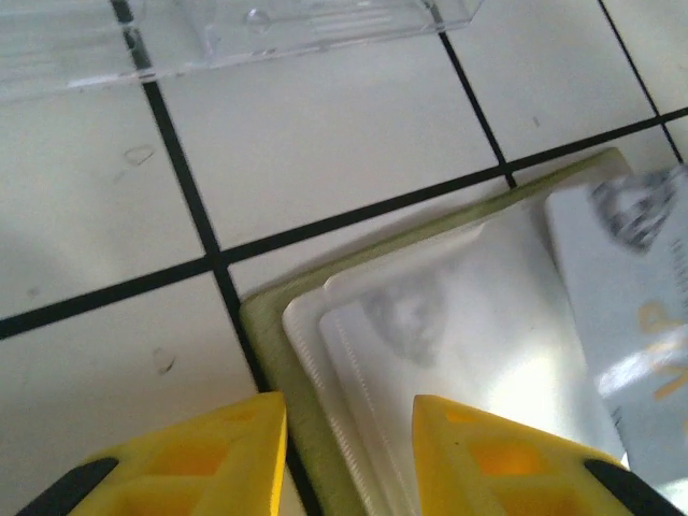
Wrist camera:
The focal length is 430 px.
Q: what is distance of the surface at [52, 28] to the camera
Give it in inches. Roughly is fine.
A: 4 inches.
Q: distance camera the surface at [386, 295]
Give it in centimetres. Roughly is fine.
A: 11 centimetres.
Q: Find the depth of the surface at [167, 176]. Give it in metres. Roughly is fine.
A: 0.10 metres.
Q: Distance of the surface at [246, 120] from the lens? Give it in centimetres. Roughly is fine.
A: 11 centimetres.
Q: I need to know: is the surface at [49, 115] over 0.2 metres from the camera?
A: No.
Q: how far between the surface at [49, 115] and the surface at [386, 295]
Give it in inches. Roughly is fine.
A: 3 inches.
